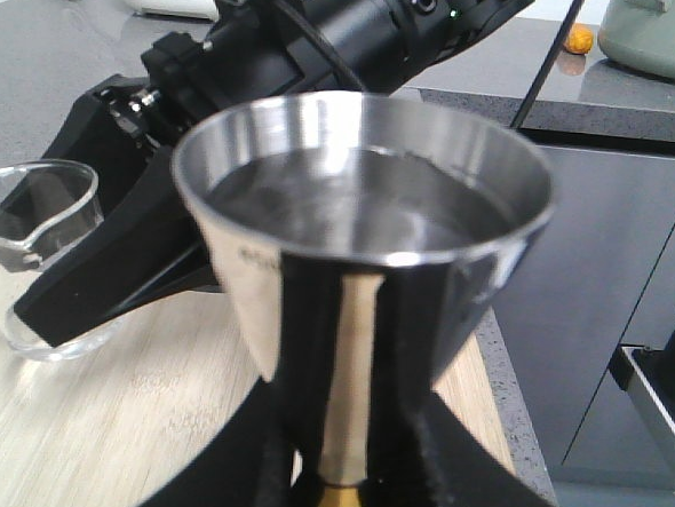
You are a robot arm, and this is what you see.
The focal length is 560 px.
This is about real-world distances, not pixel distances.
### How far are pixel (235, 318) and pixel (477, 354) from each other? No need to be exact.
12 cm.

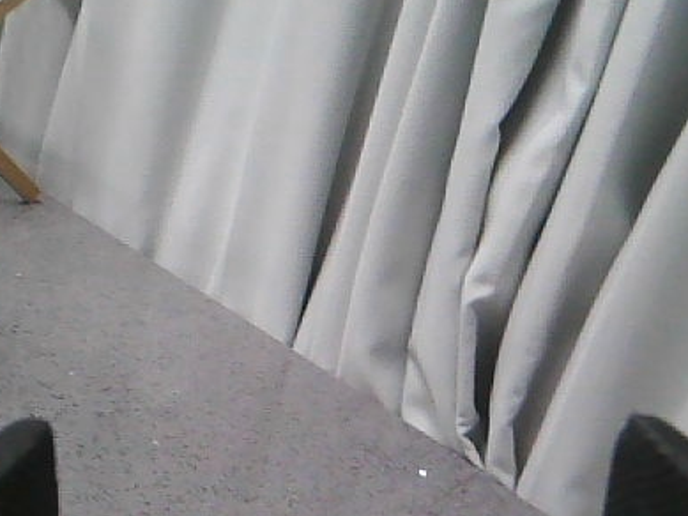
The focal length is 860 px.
### How far are pixel (184, 156) and pixel (331, 315) from each other? No need to be exact.
24 cm.

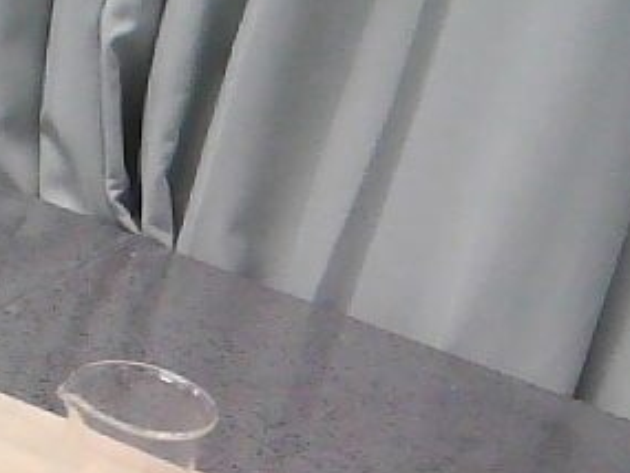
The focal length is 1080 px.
### How far are pixel (624, 193) and pixel (138, 410) from each other? No need to be exact.
45 cm.

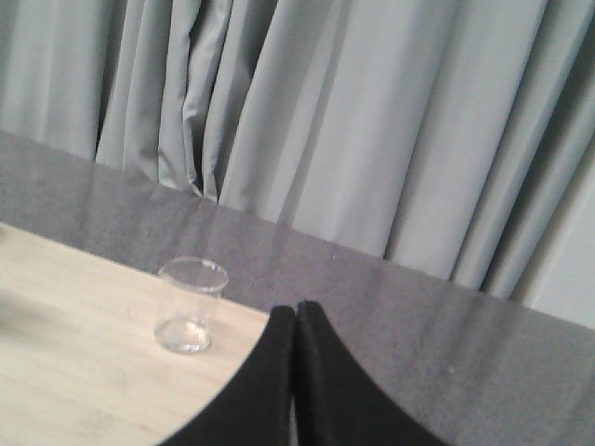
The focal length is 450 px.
### How far are pixel (487, 422) and pixel (96, 132) from each other? No need to be exact.
73 cm.

